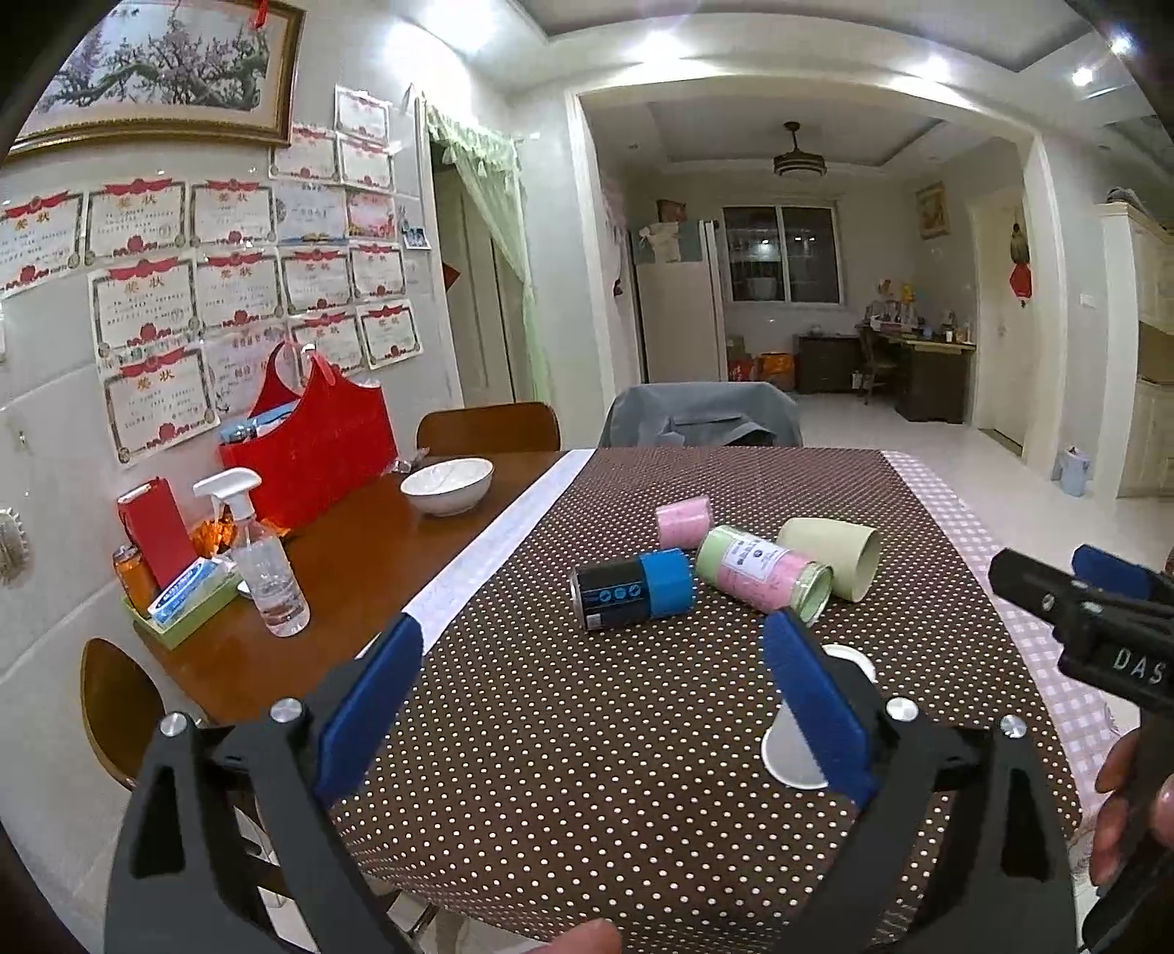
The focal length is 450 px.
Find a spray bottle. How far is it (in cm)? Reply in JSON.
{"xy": [258, 551], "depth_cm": 43.1}
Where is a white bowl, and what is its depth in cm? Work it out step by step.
Pixel: (462, 494)
Opposite edges: (407, 496), (491, 480)
Apparent size = √((491 - 407)² + (496 - 480)²) = 86 px
Actual size ≈ 14.5 cm
Distance from the camera = focal length · actual size / apparent size = 450 · 14.5 / 86 = 75.9 cm
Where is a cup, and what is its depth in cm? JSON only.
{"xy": [850, 548], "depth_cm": 38.6}
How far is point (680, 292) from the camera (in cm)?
358.0
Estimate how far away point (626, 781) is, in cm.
27.1
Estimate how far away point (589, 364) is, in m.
2.487
